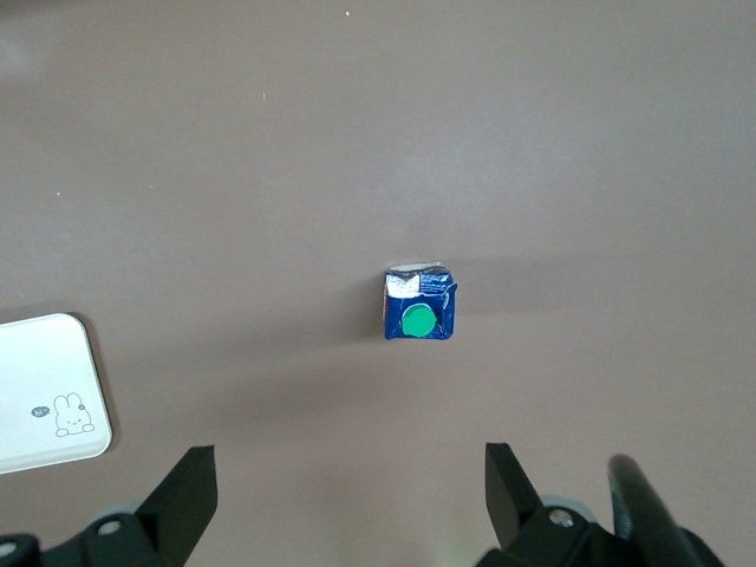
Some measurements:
[INFO] TCP to the milk @ (419, 302) along tool axis: 28.9cm
[INFO] hand lateral shift for the milk @ (419, 302): 5.2cm right
